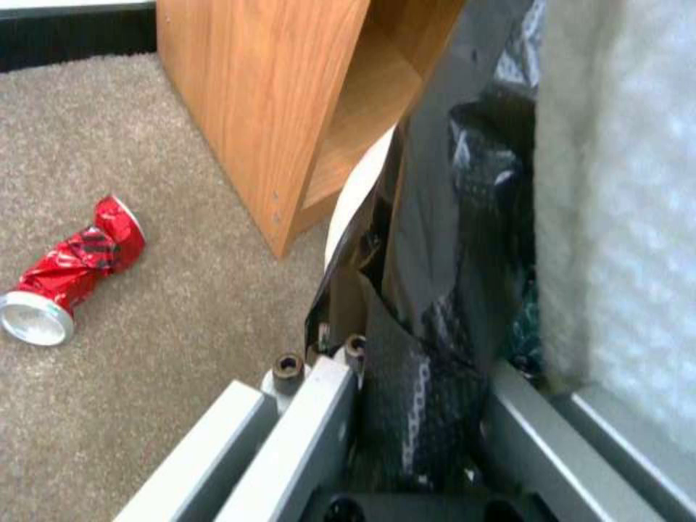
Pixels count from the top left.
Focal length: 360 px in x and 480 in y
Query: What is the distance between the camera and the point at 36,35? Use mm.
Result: 417
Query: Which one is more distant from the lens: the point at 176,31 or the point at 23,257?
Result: point at 176,31
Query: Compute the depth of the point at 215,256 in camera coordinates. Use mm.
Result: 422
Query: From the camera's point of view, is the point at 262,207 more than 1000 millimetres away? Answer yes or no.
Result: No
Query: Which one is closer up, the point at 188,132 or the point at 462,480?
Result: point at 462,480
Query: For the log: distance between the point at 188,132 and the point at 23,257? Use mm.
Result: 216
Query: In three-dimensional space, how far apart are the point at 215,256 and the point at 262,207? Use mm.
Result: 72
